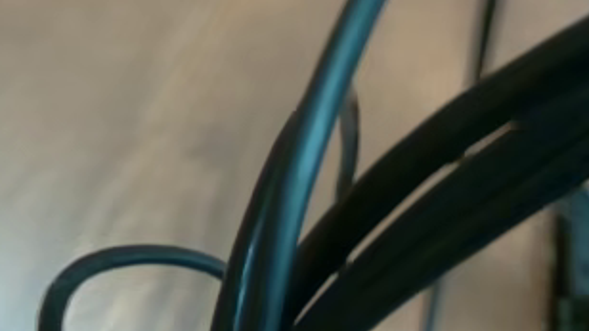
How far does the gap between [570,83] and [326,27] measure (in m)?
0.485

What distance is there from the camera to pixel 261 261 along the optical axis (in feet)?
0.308

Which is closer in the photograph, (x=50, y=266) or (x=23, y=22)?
(x=50, y=266)

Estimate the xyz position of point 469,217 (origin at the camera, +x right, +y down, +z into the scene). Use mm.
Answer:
(26, 8, 95)

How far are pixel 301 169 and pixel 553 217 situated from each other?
1.765 feet

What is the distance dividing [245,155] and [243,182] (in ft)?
0.075

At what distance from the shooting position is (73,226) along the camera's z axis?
0.389 m

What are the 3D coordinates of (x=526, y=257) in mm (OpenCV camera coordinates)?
(197, 79, 545)

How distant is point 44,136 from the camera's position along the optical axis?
407 mm

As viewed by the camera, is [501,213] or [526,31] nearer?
[501,213]

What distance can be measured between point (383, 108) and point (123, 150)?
23.3 cm

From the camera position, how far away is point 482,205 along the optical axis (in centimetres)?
9.5

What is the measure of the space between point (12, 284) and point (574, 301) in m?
0.427

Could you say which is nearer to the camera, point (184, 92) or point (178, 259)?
point (178, 259)

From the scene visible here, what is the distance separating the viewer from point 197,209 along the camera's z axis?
0.432 m

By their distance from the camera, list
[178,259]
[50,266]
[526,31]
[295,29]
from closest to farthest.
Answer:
[50,266] < [178,259] < [295,29] < [526,31]

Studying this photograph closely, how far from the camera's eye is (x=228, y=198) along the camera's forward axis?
1.467ft

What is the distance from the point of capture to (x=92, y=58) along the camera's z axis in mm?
449

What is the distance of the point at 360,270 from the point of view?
100mm

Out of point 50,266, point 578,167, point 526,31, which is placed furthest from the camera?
point 526,31

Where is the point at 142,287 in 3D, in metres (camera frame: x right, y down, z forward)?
(-0.099, 0.079, 0.391)

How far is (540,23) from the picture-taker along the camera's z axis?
0.703 metres

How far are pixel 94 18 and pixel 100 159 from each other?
0.389ft
